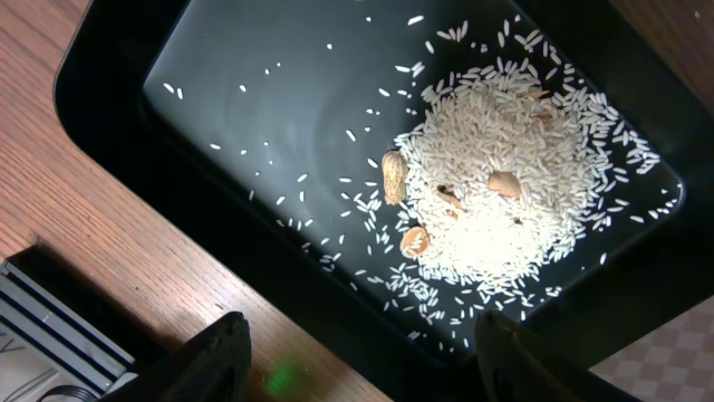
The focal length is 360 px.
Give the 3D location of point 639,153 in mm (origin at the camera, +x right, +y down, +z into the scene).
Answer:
(133, -23, 171)

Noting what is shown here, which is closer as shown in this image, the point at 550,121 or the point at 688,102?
the point at 688,102

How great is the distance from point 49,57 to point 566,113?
0.892 feet

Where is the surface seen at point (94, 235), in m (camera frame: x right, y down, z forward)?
(-0.174, 0.022, 0.235)

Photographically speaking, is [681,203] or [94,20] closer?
[94,20]

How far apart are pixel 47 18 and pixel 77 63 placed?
0.228 ft

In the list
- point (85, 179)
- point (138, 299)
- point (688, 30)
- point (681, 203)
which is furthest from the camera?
point (138, 299)

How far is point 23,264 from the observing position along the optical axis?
240mm

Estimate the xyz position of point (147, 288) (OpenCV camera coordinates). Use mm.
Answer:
(-144, 59, 244)

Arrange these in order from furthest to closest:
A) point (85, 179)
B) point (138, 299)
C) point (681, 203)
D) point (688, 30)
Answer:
point (138, 299)
point (85, 179)
point (681, 203)
point (688, 30)

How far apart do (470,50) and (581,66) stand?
0.163ft

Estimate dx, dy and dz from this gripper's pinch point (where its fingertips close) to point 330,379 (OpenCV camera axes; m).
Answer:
(-0.019, 0.089, 0.155)

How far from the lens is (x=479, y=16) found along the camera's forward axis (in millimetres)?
161

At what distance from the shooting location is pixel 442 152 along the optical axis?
0.587 feet

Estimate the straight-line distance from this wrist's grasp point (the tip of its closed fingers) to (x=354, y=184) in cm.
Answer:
10.9

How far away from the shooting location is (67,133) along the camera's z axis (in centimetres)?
16.0

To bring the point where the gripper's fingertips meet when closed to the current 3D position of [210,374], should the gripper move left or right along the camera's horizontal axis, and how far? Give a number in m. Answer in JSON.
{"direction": "left", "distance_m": 0.032}

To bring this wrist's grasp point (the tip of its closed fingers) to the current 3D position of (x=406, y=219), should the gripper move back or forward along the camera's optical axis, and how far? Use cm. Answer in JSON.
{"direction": "forward", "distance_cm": 10.3}

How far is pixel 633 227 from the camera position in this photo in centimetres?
18.4

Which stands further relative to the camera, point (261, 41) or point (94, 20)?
point (261, 41)

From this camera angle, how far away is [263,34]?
176 mm

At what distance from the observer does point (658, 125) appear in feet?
0.520

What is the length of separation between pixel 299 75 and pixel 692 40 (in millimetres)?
175

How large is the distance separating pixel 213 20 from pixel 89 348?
227 mm

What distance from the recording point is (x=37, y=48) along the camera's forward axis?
0.197m

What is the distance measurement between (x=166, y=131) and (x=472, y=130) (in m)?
0.164

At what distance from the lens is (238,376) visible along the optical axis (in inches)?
3.65
